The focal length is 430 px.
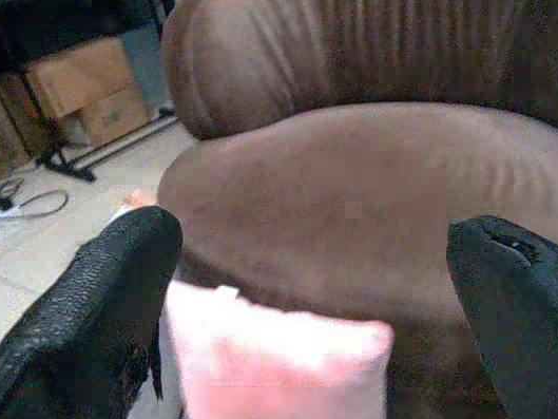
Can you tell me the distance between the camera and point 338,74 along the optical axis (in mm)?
838

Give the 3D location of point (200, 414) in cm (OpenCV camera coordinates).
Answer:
(-8.4, 22.1, 46.7)

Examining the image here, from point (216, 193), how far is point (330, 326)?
10.28 inches

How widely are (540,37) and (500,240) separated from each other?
687mm

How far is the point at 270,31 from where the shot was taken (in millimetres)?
800

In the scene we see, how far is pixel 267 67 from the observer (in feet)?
2.652

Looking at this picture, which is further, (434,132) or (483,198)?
(434,132)

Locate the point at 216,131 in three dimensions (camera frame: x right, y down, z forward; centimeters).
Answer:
(-11.6, -14.6, 80.2)

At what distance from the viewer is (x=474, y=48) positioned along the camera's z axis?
709mm

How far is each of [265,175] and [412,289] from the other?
0.840ft

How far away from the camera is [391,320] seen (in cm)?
43.4

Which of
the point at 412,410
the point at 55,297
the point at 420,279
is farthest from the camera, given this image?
the point at 412,410

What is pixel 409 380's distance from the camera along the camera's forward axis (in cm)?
46.2

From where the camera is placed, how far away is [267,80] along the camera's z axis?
81.5 cm

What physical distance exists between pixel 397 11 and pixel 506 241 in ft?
2.577

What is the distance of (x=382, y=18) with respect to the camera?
0.773 metres

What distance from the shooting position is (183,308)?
0.478m

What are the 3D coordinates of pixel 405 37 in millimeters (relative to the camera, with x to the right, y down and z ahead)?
(228, -309, 763)

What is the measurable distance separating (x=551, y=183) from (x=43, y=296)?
0.550 meters

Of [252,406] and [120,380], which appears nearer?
[120,380]

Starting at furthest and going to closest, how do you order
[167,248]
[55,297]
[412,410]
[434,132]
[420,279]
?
[434,132]
[412,410]
[420,279]
[167,248]
[55,297]

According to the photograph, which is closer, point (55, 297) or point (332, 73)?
point (55, 297)

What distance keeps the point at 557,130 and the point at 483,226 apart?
666 mm
